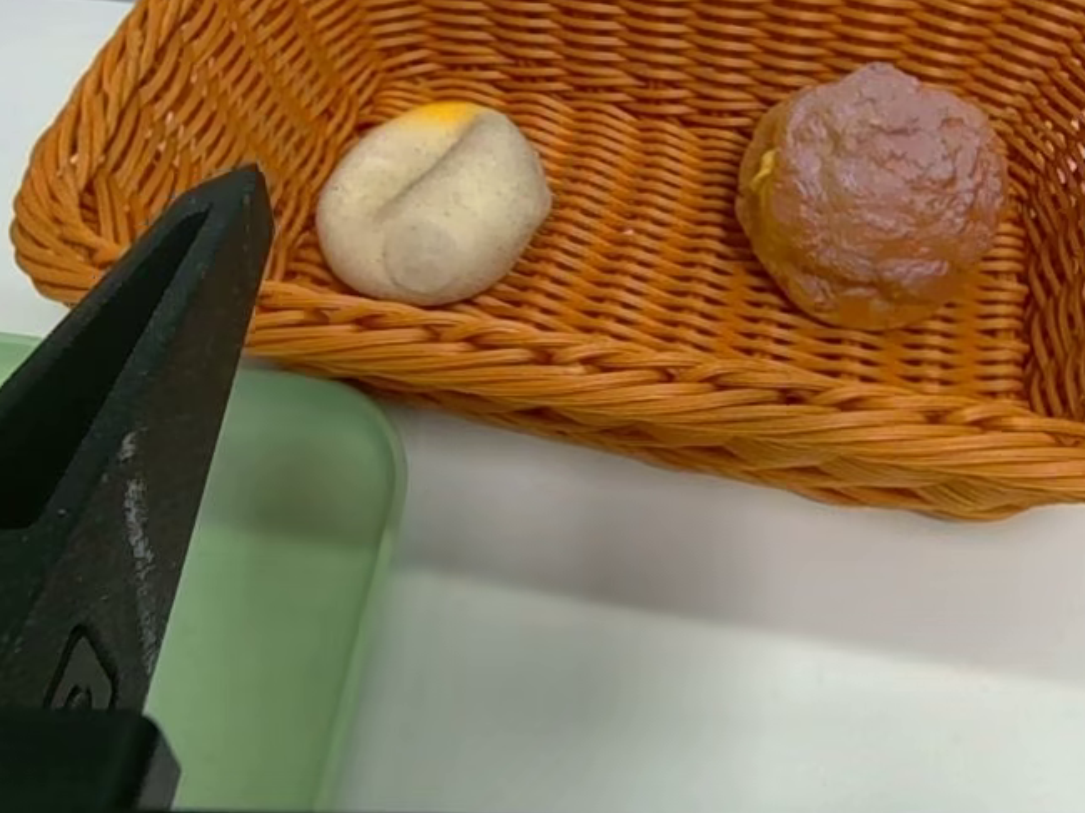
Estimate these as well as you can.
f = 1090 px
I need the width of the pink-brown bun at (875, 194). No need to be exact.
about 73 mm
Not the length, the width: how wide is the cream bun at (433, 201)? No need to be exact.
about 67 mm
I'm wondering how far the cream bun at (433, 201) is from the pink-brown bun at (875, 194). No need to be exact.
about 119 mm
